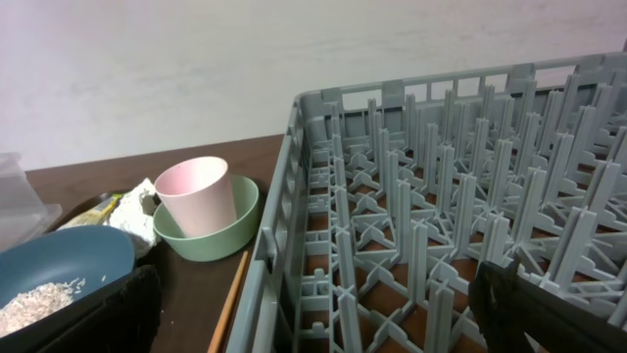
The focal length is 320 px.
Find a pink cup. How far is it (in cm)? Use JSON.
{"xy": [212, 209], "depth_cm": 31.5}
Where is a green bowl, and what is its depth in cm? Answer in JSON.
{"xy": [208, 248], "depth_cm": 31.8}
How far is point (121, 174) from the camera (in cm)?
57.7
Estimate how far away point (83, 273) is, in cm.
34.2
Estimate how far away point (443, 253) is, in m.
0.296
